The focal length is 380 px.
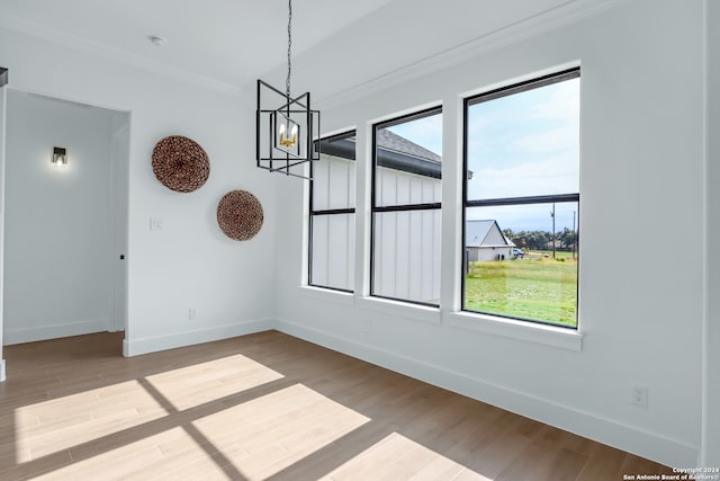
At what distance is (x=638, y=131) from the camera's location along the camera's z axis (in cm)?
220

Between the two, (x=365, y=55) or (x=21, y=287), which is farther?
(x=21, y=287)

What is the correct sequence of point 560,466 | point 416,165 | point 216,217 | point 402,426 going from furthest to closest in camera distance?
point 216,217
point 416,165
point 402,426
point 560,466

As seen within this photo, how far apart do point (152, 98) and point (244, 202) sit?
138 cm

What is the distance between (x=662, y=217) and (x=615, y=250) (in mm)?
285

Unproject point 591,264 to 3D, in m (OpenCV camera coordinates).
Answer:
(1.43, 0.15, 2.36)

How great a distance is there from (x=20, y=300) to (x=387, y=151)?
423cm

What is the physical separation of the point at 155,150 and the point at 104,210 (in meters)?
1.47

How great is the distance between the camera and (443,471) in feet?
6.49

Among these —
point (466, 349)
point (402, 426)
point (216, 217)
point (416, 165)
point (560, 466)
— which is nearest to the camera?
point (560, 466)

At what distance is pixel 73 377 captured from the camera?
3146 mm

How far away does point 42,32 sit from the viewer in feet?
10.3

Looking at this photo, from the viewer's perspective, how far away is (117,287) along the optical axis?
15.2ft

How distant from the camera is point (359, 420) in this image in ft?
8.21

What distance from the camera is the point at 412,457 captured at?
210 centimetres

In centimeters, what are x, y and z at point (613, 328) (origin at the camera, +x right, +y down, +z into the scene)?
(150, 52, 226)

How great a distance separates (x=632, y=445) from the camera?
2152mm

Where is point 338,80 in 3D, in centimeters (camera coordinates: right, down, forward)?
(-22, -157, 374)

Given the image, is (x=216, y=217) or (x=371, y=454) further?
(x=216, y=217)

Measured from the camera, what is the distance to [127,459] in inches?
80.0

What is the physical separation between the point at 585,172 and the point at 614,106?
0.41 metres

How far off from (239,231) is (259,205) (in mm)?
423
